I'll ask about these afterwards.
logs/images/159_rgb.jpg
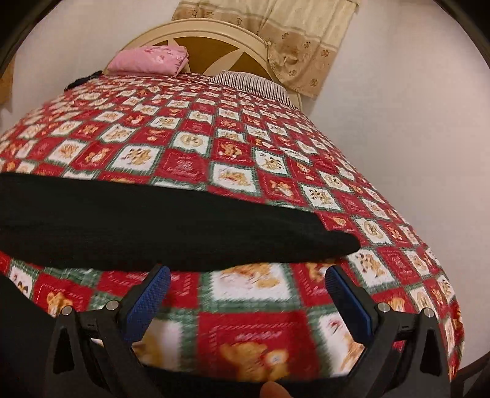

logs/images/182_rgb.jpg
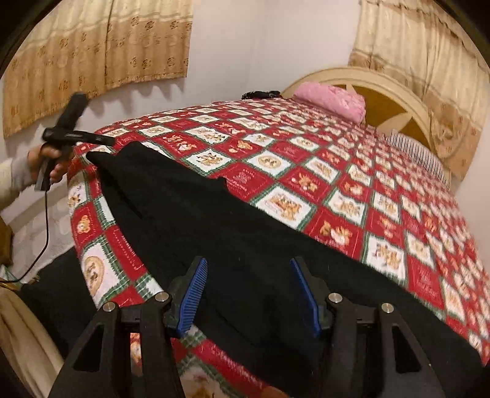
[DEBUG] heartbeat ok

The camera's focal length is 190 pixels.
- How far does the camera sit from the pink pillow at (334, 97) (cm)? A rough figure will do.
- 112 cm
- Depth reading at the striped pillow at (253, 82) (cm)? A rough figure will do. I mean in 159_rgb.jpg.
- 112 cm
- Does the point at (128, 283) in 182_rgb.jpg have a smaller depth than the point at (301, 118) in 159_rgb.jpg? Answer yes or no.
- Yes
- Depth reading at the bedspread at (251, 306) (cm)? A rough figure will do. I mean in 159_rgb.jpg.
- 16 cm
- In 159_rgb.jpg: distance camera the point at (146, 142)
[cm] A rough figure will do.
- 35 cm
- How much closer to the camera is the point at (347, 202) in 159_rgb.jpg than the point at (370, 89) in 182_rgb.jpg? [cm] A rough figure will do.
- 70 cm
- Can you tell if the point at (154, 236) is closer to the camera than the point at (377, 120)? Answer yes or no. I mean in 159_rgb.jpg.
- Yes
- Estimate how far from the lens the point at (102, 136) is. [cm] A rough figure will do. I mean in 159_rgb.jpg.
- 32 cm
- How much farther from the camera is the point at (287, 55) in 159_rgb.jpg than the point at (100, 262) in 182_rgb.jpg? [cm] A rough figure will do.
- 99 cm
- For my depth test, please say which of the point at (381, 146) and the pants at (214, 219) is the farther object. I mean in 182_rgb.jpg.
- The point at (381, 146)
